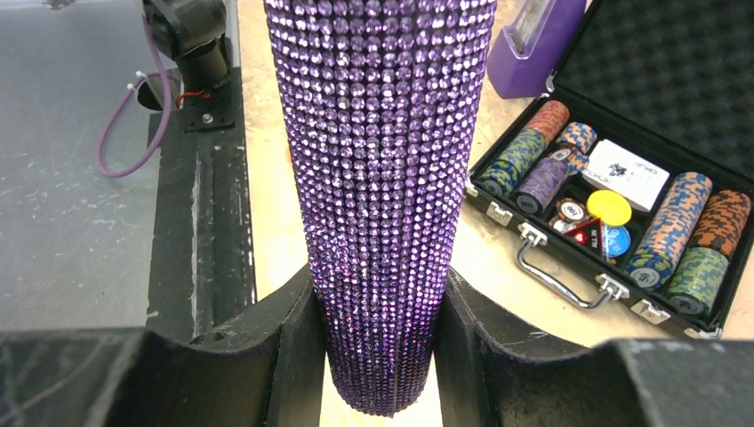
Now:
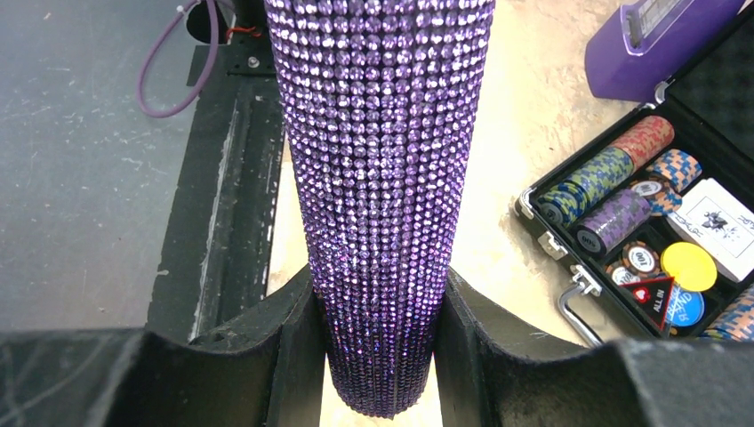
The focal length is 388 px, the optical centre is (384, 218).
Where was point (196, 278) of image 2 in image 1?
[188, 312]
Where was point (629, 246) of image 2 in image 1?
[560, 203]
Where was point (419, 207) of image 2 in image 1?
moved
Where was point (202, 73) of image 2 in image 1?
[160, 135]
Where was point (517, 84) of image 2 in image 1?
hidden
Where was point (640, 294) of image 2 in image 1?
[579, 237]
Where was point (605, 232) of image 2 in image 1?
[537, 192]
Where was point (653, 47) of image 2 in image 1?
[533, 52]
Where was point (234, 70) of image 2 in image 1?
[190, 128]
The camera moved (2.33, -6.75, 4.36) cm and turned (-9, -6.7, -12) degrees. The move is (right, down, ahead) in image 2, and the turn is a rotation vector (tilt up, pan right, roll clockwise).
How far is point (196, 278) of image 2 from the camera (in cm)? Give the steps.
In image 1: (188, 312)
Lens distortion: small
Without the rotation = (188, 312) rotated by (9, 6.7, 12) degrees = (237, 212)
Disparity in y = 212 − 278 = -66 px
Pixels from centre = 212 − 218 = -6 px
Depth = (focal length × move down − pixels from centre × move ahead) ÷ disparity = (388 × (-6.75) − (-6) × 4.36) ÷ (-66) = (-2619 − (-26.16)) ÷ (-66) = -2592.84 ÷ (-66) = 39.3 cm
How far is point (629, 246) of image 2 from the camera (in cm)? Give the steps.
In image 1: (560, 203)
Lens distortion: small
Without the rotation = (560, 203) rotated by (9, 6.7, 12) degrees = (626, 184)
Disparity in y = 184 − 246 = -62 px
Pixels from centre = 184 − 218 = -34 px
Depth = (focal length × move down − pixels from centre × move ahead) ÷ disparity = (388 × (-6.75) − (-34) × 4.36) ÷ (-62) = (-2619 − (-148.24)) ÷ (-62) = -2470.76 ÷ (-62) = 39.9 cm
